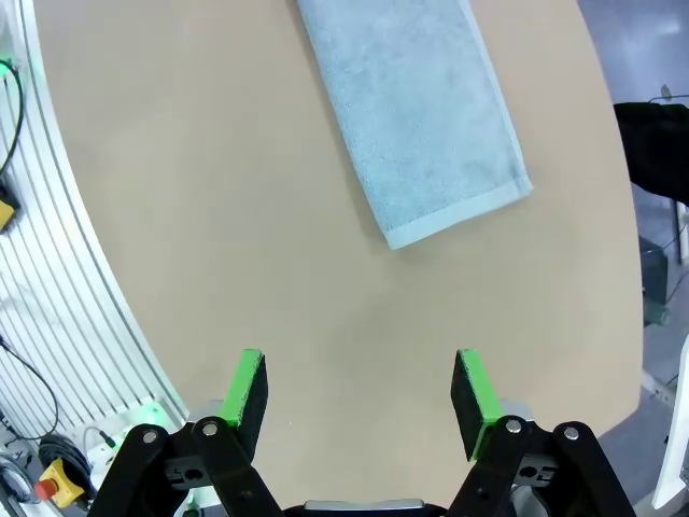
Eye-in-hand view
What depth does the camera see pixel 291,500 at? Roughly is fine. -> It's 0.45 m away.
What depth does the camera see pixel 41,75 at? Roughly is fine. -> It's 0.40 m away.
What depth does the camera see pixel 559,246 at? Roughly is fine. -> It's 0.40 m away.
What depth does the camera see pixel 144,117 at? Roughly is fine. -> It's 0.32 m away.
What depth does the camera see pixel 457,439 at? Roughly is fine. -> It's 0.45 m away.
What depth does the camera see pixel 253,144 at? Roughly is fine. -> It's 0.34 m away.
